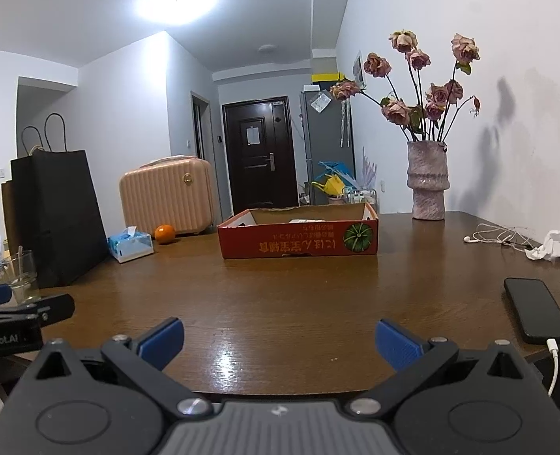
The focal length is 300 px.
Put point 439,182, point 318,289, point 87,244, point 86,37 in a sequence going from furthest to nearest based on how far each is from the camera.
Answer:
point 86,37 → point 439,182 → point 87,244 → point 318,289

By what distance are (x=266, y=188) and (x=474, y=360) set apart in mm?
5254

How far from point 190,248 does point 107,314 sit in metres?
0.359

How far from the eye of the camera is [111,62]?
2.773 metres

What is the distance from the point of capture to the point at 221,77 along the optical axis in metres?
4.626

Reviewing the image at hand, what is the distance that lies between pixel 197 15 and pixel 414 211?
314.7cm

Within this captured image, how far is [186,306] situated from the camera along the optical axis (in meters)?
0.416

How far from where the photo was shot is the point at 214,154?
4.662 meters

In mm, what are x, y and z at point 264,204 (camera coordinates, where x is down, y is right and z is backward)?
(-422, -278, -5319)

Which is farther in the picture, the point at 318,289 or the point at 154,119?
the point at 154,119

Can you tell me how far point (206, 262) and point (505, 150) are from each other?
2.789 feet

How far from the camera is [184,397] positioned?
0.197ft

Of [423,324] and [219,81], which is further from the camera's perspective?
[219,81]

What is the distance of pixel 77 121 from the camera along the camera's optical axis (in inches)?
115.61

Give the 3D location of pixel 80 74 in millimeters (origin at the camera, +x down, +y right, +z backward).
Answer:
(-2075, -2600, -2816)

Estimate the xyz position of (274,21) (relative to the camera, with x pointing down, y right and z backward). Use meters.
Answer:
(-2.537, -0.068, -2.964)

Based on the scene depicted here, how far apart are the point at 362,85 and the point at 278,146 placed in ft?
9.383

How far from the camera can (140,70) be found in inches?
109.77

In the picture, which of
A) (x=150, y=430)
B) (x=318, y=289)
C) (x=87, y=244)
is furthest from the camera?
(x=87, y=244)

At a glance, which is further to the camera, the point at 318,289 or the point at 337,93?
the point at 337,93

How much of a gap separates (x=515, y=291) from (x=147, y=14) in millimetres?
3470

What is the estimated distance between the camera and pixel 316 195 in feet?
11.443

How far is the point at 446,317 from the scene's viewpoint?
0.306m
